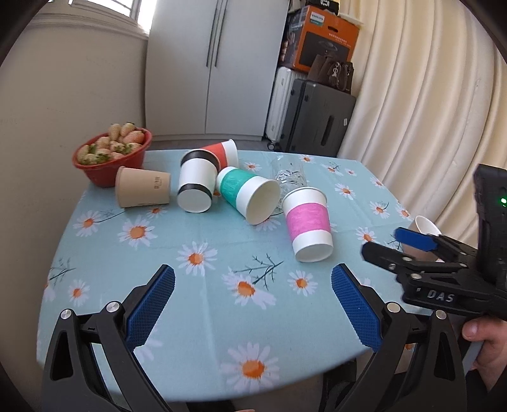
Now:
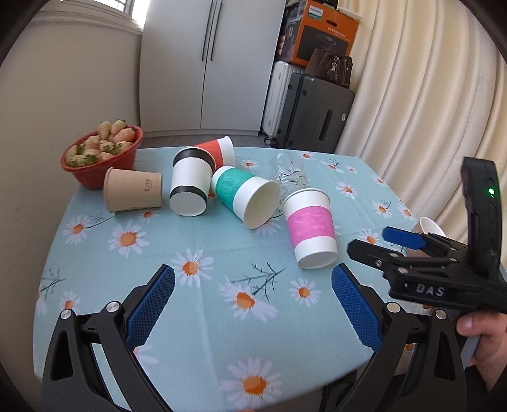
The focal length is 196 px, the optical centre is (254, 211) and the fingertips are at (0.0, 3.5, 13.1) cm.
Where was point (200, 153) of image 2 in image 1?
[206, 155]
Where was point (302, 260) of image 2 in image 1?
[299, 252]
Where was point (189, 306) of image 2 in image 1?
[193, 294]
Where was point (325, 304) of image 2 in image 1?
[322, 294]
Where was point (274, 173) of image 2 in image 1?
[274, 173]
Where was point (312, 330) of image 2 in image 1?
[309, 319]
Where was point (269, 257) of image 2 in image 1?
[269, 250]
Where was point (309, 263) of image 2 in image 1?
[306, 256]
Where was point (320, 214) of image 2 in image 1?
[317, 210]
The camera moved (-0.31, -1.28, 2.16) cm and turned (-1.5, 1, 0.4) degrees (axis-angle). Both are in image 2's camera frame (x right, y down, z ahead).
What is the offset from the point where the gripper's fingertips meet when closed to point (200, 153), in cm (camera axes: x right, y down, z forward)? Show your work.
In image 1: (206, 155)
Lens distortion: small
With the camera's turn undone = (206, 155) rotated by (1.5, -1, -0.4) degrees = (202, 149)
Parallax in y = 149 - 153 = -4 px, too small to triangulate
Depth ≈ 29.6 cm
Right of the camera ≈ -8.7 cm
Down from the camera ≈ -9.3 cm
Offset = (right, down, depth) - fingertips = (-8.7, -9.3, 29.6) - (0.0, 3.5, 13.1) = (-8.7, -12.8, 16.5) cm
Between the fingers? no
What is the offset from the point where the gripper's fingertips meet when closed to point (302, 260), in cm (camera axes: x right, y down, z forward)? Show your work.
In image 1: (299, 252)
Lens distortion: small
With the camera's turn undone = (299, 252) rotated by (1.5, -1, -0.4) degrees = (295, 246)
Parallax in y = 246 - 260 = -14 px
Pixels from centre = 246 - 211 = 35 px
Depth = (focal length · move down - pixels from centre · move ahead) / parallax = (196 · (-1.28) - 35 · 2.16) / (-14) = (-250.88 - 75.6) / (-14) = -326.48 / (-14) = 23.3 cm
Right of the camera ≈ 5.9 cm
Down from the camera ≈ 6.0 cm
Offset = (right, down, depth) - fingertips = (5.9, 6.0, 23.3) - (0.0, 3.5, 13.1) = (5.9, 2.5, 10.2) cm
Between the fingers? no
